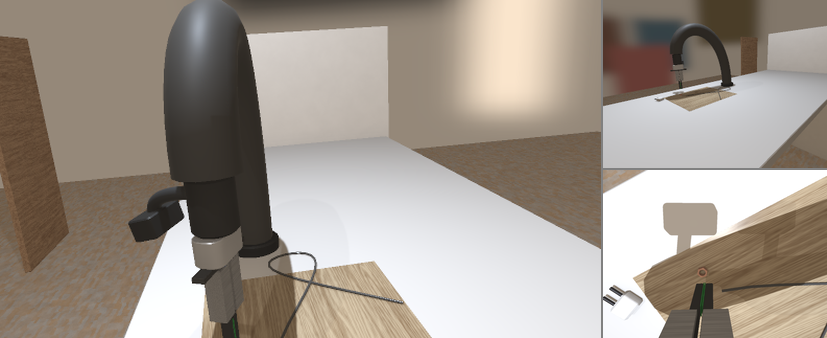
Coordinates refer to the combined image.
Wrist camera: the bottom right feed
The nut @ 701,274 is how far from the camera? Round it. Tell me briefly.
Maybe 7 inches.
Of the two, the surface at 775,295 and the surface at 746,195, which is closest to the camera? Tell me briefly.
the surface at 746,195
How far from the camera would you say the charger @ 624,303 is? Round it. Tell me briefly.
About 7 inches from the camera.
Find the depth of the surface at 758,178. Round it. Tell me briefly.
6 inches or so.
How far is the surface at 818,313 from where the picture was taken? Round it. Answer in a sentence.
The depth is 8 inches.
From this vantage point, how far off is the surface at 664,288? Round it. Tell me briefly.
Around 7 inches.
